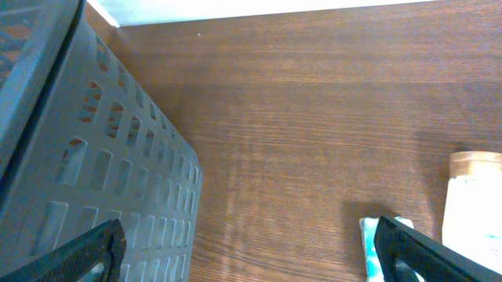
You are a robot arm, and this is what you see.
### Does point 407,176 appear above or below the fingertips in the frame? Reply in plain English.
In the frame, point 407,176 is above the fingertips.

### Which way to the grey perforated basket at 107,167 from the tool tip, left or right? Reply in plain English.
Left, as far as I can tell.

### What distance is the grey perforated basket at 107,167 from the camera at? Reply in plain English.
Looks like 165 millimeters.

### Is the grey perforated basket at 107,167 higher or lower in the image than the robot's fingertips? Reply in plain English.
In the image, the grey perforated basket at 107,167 appears higher than the robot's fingertips.

